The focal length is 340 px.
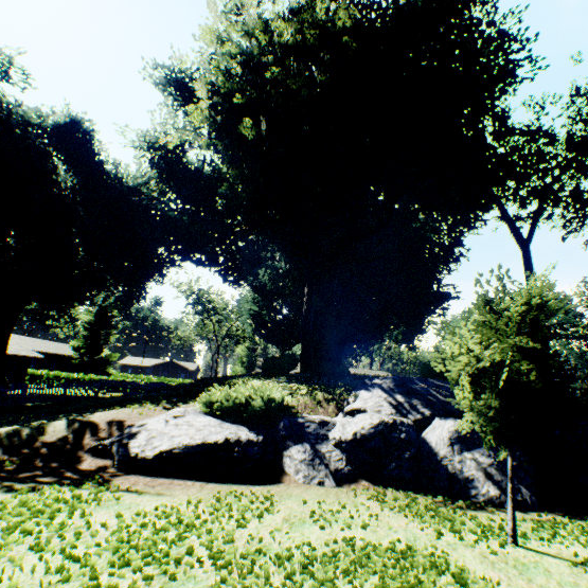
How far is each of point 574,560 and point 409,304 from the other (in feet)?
130

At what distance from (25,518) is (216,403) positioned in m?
5.64

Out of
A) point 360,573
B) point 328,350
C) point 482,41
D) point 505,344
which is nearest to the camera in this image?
point 360,573

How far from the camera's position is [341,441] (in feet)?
30.8

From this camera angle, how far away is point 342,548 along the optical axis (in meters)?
4.97

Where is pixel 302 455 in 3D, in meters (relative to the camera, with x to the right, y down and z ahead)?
(0.24, 4.29, 8.86)

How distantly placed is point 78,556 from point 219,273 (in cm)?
2622

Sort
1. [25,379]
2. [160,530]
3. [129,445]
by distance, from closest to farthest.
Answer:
[160,530] < [129,445] < [25,379]

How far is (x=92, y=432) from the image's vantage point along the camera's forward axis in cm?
967

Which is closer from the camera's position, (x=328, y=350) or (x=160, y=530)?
(x=160, y=530)

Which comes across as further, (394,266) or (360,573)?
(394,266)

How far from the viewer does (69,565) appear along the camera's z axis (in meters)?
4.07

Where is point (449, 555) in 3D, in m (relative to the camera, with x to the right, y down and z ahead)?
(2.46, 4.13, 5.15)

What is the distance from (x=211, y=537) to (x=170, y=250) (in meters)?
24.1

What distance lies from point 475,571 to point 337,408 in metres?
7.10

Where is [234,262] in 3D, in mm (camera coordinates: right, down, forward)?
(-5104, -2694, 29691)

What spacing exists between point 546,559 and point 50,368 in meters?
68.7

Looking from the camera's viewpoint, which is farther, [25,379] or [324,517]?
[25,379]

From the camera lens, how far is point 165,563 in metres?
4.23

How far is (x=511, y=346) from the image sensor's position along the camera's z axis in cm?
591

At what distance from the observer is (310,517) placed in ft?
20.3

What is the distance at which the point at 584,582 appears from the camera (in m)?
4.69

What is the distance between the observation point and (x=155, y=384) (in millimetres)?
32049
